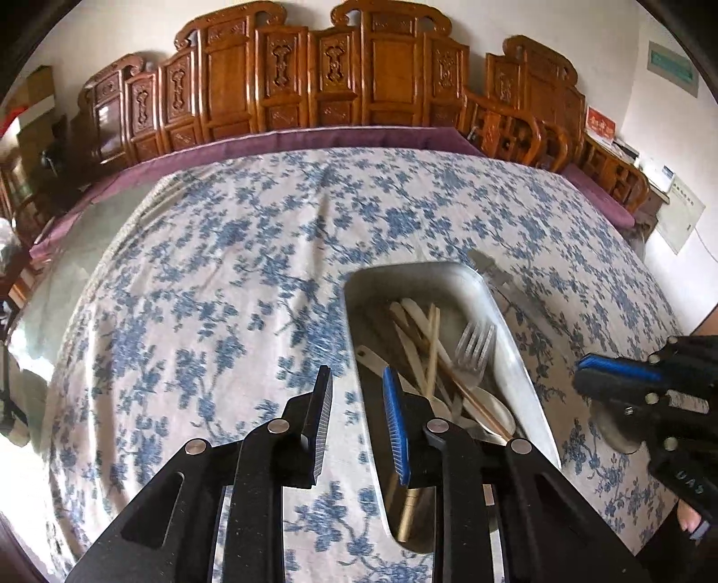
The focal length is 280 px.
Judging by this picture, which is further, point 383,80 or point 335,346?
point 383,80

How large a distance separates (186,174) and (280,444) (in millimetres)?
604

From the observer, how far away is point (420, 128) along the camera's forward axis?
95.8 cm

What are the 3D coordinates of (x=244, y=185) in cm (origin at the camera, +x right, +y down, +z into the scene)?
(-19.5, -20.4, 41.1)

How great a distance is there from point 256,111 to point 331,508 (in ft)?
4.14

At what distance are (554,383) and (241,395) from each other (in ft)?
0.94

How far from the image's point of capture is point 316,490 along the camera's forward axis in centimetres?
16.2

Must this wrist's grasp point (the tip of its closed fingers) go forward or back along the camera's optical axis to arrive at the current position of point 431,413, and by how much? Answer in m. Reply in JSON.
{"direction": "back", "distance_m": 0.043}

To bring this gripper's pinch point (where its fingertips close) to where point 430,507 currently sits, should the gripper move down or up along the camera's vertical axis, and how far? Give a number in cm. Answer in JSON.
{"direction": "down", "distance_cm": 10.8}

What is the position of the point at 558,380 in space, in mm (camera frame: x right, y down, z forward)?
(200, 76, 215)

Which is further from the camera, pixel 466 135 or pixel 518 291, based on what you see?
pixel 466 135

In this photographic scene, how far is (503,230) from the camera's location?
1.171ft

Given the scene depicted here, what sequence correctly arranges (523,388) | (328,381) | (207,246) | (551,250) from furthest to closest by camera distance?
(551,250), (207,246), (523,388), (328,381)

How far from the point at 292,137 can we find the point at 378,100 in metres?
0.41

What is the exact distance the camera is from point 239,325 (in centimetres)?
24.5

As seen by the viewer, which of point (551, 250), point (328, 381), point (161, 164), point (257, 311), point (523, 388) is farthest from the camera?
point (161, 164)

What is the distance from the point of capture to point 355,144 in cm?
81.0

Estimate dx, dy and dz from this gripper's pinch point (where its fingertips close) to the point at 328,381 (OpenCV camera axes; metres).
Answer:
(-0.012, -0.003, -0.018)

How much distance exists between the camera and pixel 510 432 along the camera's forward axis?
16.8cm

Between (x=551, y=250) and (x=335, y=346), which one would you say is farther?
(x=551, y=250)

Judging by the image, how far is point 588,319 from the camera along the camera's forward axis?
0.26 metres

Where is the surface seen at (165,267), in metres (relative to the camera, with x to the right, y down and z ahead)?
(-0.248, -0.048, 0.290)

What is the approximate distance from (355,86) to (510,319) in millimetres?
1106

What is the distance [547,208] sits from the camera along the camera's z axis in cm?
42.3

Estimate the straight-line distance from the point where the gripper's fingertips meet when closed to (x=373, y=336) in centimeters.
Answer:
10.9

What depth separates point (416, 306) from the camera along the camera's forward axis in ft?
0.82

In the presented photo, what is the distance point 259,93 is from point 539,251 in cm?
115.3
